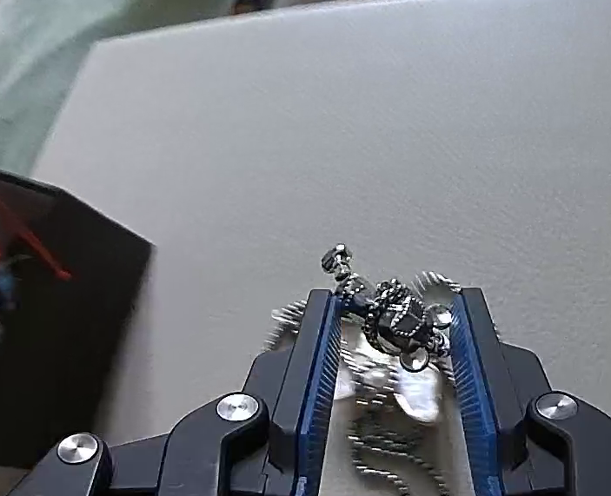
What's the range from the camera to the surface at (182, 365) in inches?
Roughly 8.2 inches.
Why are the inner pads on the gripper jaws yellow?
They aren't yellow, the inner pads are blue.
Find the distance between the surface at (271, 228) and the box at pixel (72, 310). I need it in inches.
Roughly 3.6 inches.
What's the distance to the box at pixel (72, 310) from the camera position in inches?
Roughly 8.1 inches.
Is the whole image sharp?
No, it's soft and blurry in places, including the shiny item below the jaws.
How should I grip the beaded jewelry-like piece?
Gently, so the beads don't snag or break.
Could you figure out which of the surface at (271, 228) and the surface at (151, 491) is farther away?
The surface at (271, 228).
